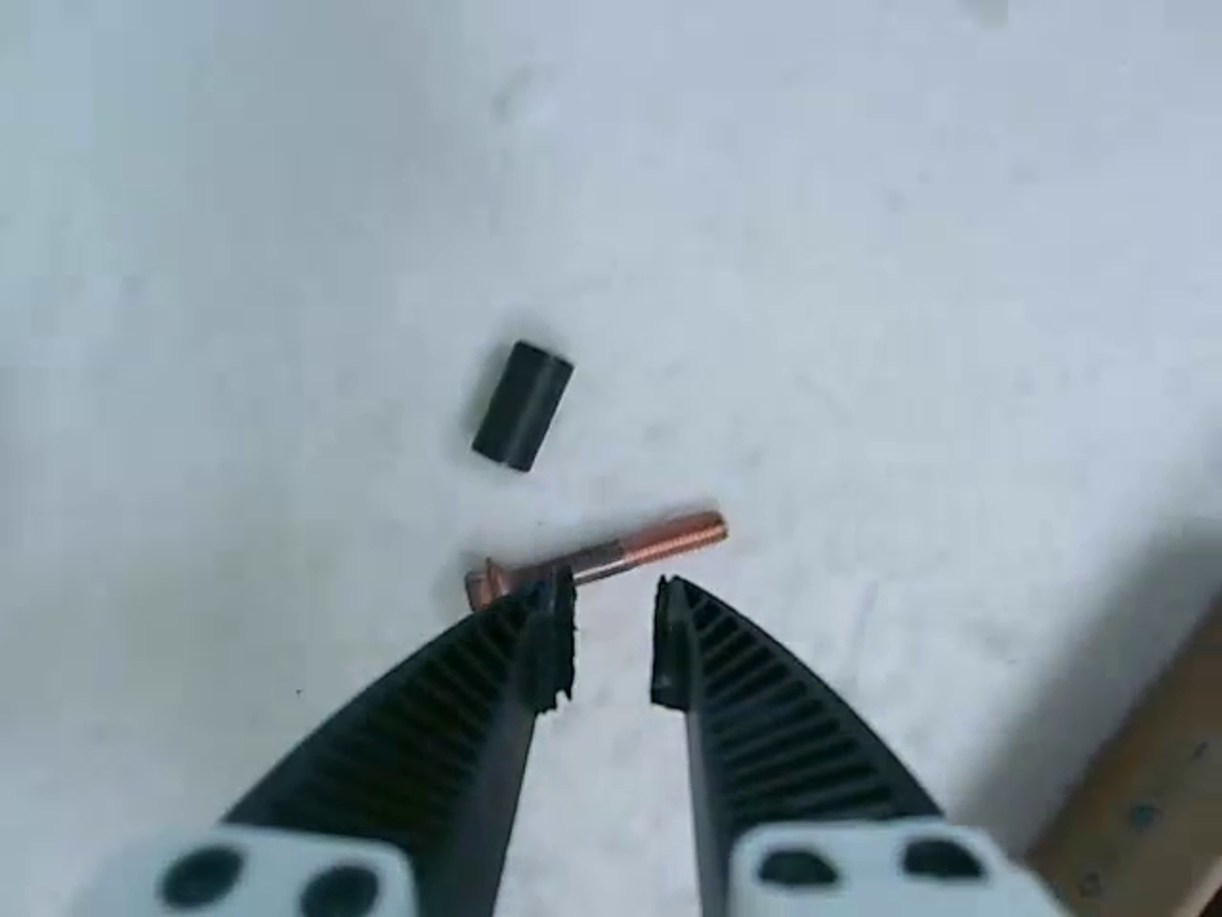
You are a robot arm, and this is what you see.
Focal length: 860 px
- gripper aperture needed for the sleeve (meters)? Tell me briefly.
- 0.018 m, roughly.
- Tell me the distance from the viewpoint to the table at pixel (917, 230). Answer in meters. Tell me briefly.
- It's about 0.250 m away.
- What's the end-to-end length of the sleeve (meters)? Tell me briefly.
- Maybe 0.033 m.
